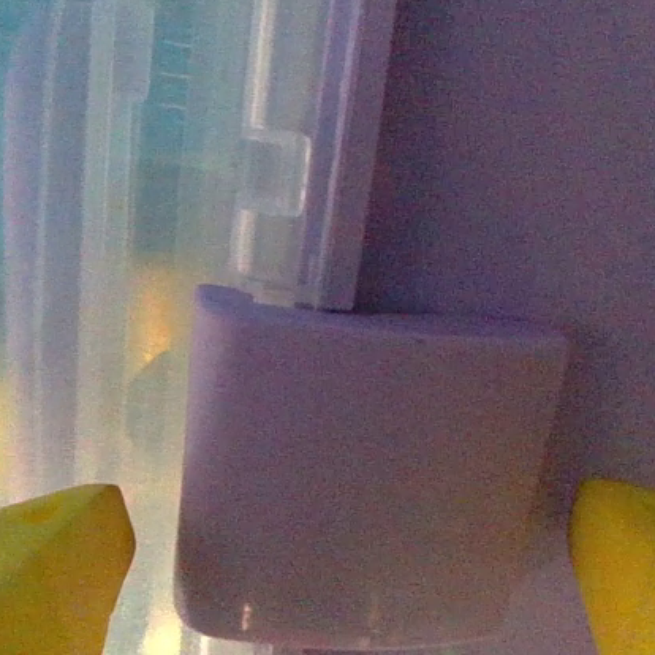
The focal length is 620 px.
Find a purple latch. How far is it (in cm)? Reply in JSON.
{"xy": [364, 467], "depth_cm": 9.0}
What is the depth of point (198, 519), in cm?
8.8
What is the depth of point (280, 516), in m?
0.09
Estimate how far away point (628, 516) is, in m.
0.08
